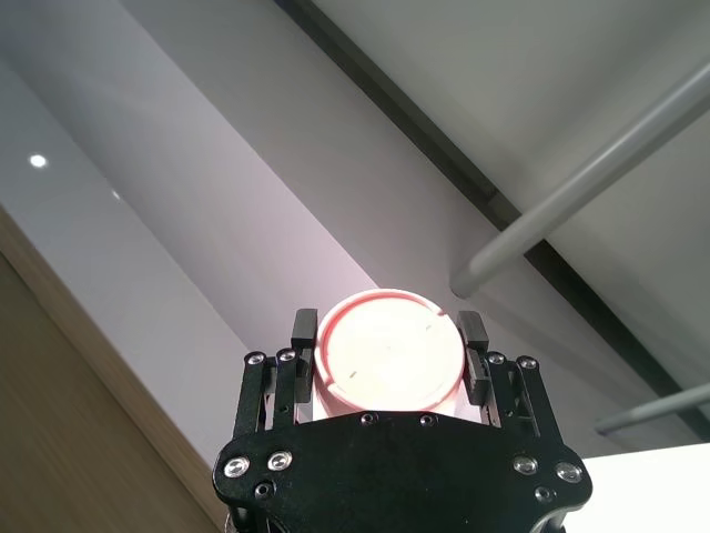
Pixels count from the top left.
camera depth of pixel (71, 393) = 0.97 m
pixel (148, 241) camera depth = 1.14 m
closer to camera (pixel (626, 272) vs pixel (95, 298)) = pixel (626, 272)
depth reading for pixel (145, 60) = 0.82 m
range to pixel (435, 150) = 0.99 m
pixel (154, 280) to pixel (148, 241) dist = 0.11 m
